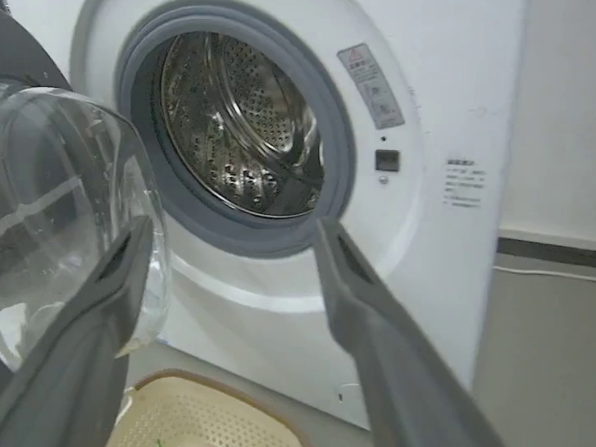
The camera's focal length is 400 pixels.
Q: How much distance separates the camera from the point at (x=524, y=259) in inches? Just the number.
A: 39.0
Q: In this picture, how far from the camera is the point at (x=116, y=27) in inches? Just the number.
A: 17.6
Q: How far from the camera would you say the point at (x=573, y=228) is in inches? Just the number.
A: 36.4
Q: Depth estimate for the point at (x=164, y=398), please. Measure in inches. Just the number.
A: 24.7
